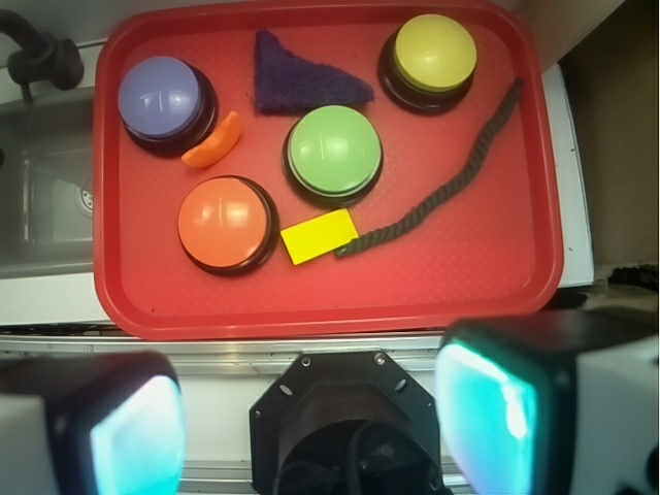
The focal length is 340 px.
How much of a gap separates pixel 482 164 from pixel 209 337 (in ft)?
0.948

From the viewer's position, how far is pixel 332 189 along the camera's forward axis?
28.0cm

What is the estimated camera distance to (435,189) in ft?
1.017

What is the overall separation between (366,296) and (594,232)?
240mm

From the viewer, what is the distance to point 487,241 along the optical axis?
308 mm

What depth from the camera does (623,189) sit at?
28.4 centimetres

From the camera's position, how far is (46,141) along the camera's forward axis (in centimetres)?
31.0

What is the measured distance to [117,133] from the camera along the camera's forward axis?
0.307m

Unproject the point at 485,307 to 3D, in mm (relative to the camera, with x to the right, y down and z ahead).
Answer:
(153, 49, 298)

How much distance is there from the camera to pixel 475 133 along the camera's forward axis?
315 mm

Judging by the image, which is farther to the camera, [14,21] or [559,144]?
[559,144]

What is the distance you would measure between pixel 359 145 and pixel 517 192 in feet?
0.525

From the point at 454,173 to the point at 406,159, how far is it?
0.152ft

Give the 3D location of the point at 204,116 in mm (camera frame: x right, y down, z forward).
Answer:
(-93, -117, 288)

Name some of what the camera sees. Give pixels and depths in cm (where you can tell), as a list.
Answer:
- pale green button [334, 151]: 27.8 cm
- red tray [464, 268]: 30.6 cm
- yellow block [319, 236]: 29.2 cm
- dark blue cloth [300, 87]: 30.5 cm
- long dark green ribbed cord [454, 186]
- yellow button [435, 50]: 27.9 cm

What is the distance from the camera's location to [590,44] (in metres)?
0.299
